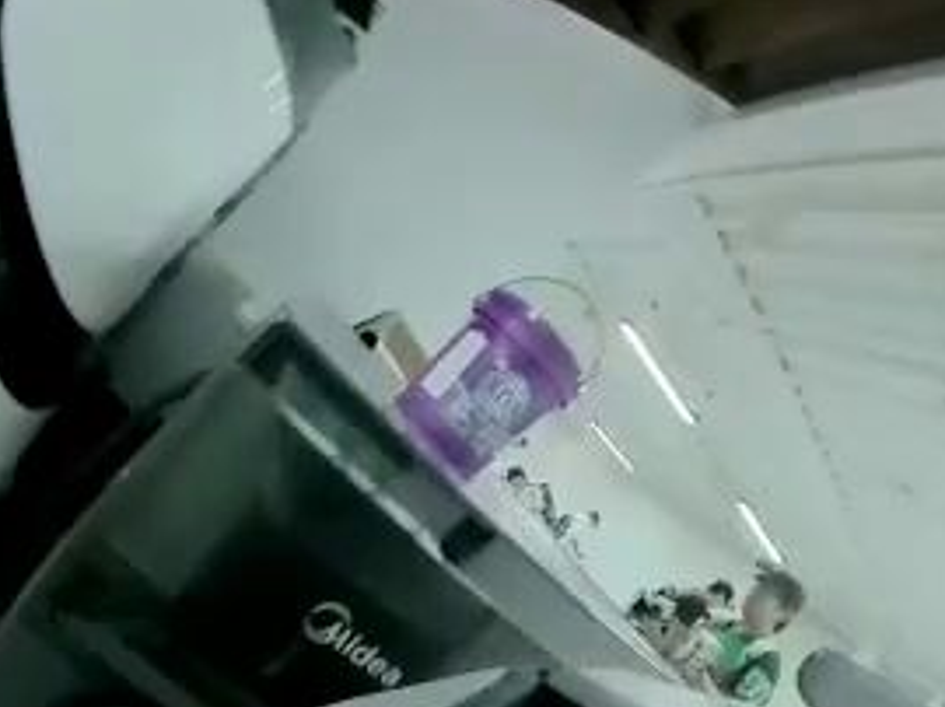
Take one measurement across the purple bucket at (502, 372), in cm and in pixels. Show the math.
Physical size: about 12.8 cm
Edges: (451, 341), (522, 433)
Size in the image = sqrt((522 - 451)^2 + (433 - 341)^2) = 116 px
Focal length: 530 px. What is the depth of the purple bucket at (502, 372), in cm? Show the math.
Distance from the camera = focal length * physical size / size in the image = 530 * 12.8 / 116 = 58.5 cm
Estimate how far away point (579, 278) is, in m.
4.67
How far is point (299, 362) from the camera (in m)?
0.29
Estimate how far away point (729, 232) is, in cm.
269.5
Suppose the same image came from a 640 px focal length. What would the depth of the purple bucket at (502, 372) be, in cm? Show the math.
Distance from the camera = focal length * physical size / size in the image = 640 * 12.8 / 116 = 70.6 cm
